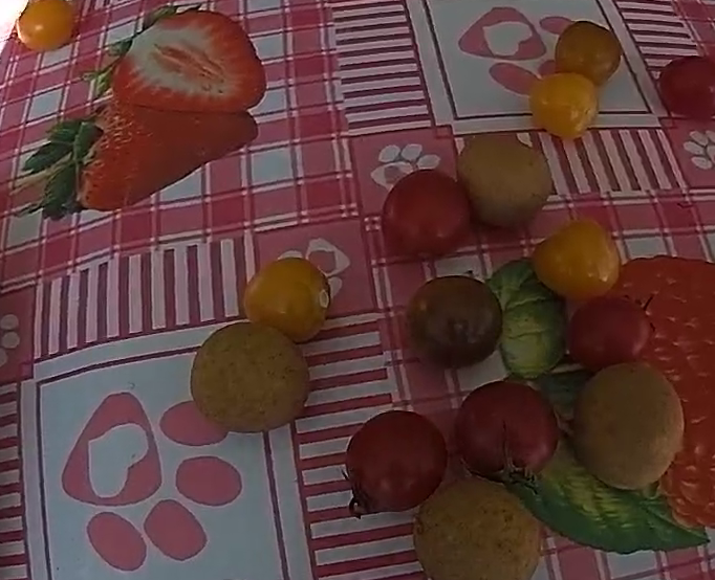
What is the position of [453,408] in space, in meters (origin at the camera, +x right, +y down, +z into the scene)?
(0.024, 0.029, 0.158)

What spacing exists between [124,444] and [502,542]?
9.8 cm

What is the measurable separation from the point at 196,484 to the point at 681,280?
0.471ft

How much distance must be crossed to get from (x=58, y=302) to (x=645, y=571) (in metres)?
0.176

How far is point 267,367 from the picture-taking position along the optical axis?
0.486 feet

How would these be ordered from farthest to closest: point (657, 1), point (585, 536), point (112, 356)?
point (657, 1) > point (112, 356) > point (585, 536)

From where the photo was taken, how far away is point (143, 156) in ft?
0.632

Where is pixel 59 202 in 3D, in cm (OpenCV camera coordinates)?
(-9.4, -3.1, 18.8)

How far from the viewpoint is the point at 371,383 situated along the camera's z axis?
16.1cm

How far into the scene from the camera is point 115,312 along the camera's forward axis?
0.564ft

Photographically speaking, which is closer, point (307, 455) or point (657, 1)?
point (307, 455)

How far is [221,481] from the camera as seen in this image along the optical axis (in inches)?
5.99

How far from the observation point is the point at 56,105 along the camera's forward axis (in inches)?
8.10

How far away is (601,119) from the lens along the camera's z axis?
19.2 cm

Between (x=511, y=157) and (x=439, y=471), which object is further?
(x=511, y=157)

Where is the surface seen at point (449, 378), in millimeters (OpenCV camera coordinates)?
(23, 22, 160)

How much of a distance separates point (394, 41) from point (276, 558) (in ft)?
0.536

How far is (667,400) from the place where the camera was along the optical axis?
142mm

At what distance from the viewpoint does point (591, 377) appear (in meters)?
0.155

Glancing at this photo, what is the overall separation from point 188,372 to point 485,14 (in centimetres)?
15.5

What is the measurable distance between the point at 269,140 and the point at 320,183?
0.023 m

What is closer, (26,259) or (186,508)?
(186,508)

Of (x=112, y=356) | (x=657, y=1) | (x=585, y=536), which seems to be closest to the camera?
(x=585, y=536)
